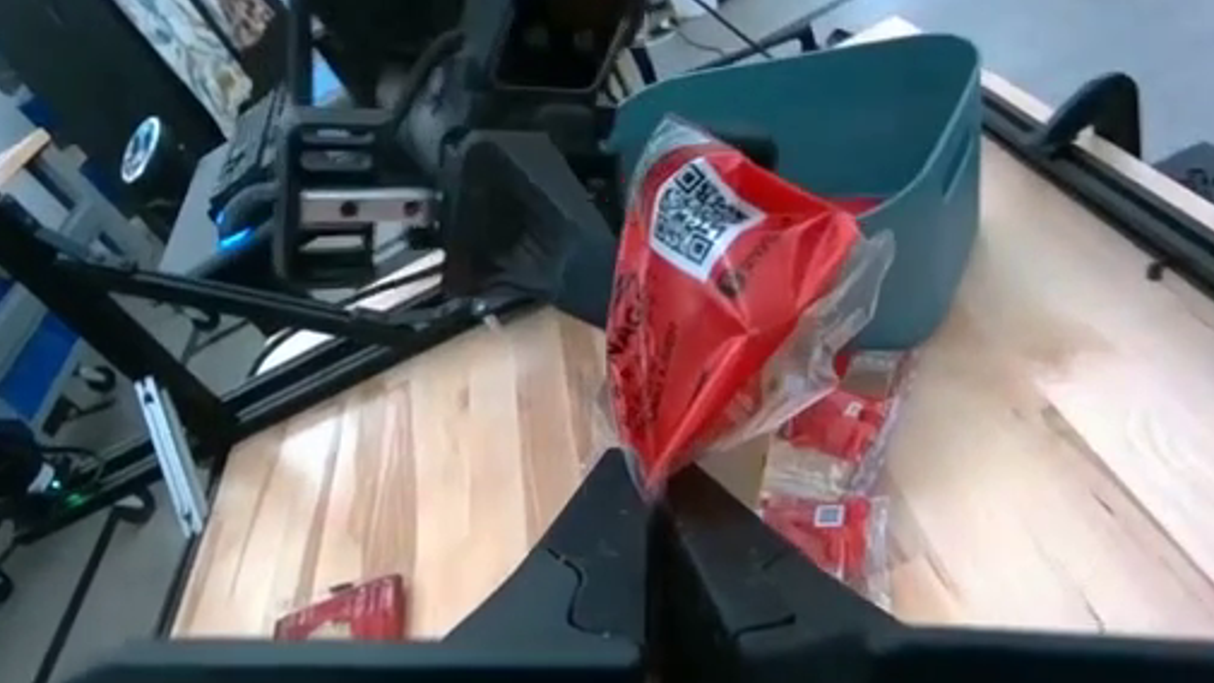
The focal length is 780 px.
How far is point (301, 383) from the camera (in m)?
0.781
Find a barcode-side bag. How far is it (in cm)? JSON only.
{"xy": [753, 270], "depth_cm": 9.1}
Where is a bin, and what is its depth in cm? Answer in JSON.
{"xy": [866, 107], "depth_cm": 52.8}
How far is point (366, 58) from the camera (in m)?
0.301
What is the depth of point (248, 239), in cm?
101.3
